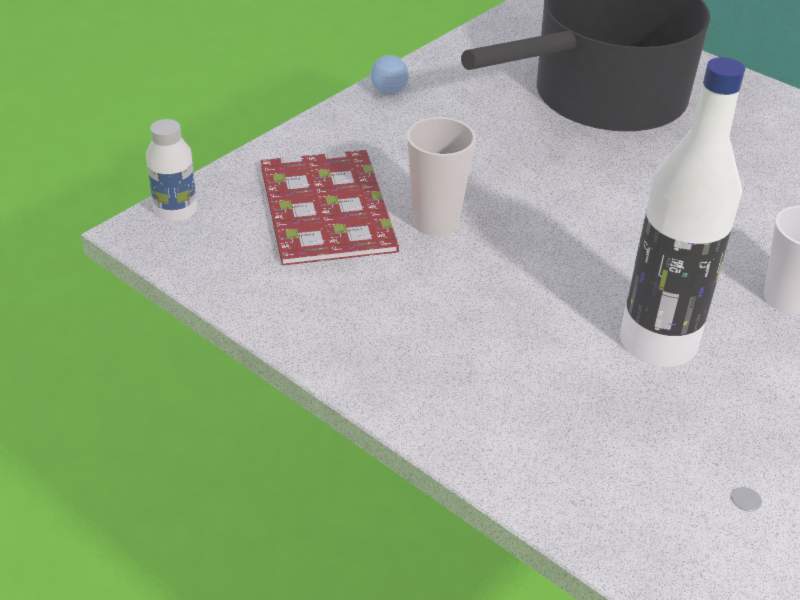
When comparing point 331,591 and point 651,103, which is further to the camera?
point 331,591

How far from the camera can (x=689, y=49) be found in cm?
134.0

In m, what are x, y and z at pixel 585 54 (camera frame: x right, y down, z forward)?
(0.217, -0.287, 1.338)

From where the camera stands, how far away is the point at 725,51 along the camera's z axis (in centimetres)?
240.0

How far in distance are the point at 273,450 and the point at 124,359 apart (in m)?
0.343

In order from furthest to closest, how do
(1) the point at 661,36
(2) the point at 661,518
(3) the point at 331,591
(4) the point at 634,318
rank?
(3) the point at 331,591 → (1) the point at 661,36 → (4) the point at 634,318 → (2) the point at 661,518

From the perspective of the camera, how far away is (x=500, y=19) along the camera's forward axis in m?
1.595

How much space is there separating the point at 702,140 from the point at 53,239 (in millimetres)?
1596

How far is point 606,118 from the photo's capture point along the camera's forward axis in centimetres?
138.1

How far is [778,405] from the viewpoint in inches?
41.45

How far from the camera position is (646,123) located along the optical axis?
4.550 feet

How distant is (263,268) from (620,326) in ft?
1.202

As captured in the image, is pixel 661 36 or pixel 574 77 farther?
pixel 661 36

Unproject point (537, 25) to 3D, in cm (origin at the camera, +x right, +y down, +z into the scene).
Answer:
(19.1, -38.1, 158.5)

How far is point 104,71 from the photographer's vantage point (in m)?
2.722

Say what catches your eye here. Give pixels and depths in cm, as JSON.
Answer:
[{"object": "bottle", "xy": [170, 172], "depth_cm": 119.0}, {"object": "cup", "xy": [439, 172], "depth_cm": 116.0}]

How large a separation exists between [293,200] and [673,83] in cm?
47.9

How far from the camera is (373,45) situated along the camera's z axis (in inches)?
112.30
